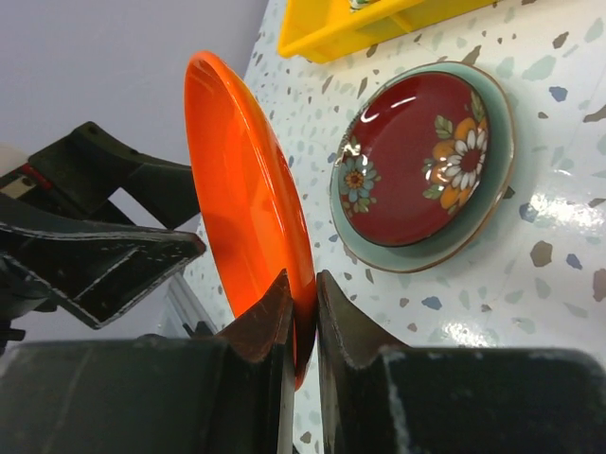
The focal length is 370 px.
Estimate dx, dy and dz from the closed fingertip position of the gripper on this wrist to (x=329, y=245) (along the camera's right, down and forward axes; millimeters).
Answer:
(23, -3, 293)

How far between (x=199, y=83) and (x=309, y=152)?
1.115 ft

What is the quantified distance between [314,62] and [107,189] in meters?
0.355

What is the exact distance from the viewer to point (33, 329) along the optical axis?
689 millimetres

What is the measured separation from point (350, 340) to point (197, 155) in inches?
6.67

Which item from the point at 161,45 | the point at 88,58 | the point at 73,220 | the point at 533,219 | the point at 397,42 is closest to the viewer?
the point at 73,220

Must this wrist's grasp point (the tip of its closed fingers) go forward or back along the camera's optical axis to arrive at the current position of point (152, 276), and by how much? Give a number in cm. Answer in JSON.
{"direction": "forward", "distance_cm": 6.4}

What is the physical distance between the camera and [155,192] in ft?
0.905

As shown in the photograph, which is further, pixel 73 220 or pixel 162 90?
pixel 162 90

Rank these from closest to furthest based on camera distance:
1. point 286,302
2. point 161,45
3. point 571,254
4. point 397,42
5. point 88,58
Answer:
point 286,302, point 571,254, point 397,42, point 88,58, point 161,45

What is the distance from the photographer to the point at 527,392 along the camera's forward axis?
3.1cm

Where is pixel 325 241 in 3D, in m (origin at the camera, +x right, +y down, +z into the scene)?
(0.018, 0.011, 0.448)

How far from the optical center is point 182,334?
2.366ft

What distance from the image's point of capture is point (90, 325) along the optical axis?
0.217m

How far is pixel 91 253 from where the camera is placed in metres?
0.203

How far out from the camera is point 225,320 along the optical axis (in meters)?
0.607

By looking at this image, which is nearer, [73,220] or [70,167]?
[73,220]

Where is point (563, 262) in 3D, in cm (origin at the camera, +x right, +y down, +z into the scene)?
(17.4, 2.0, 25.4)

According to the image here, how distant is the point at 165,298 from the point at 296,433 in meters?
0.503

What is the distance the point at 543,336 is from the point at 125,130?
689 millimetres

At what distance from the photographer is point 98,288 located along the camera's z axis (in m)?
0.214

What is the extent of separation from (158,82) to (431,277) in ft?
1.951

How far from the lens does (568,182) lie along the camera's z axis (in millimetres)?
259

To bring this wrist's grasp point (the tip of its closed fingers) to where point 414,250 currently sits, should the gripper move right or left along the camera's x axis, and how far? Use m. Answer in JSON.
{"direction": "right", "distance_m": 0.090}

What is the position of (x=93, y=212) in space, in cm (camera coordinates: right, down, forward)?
(-14.9, -1.4, 25.4)

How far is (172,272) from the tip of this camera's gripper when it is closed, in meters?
0.102

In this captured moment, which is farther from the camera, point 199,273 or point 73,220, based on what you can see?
point 199,273
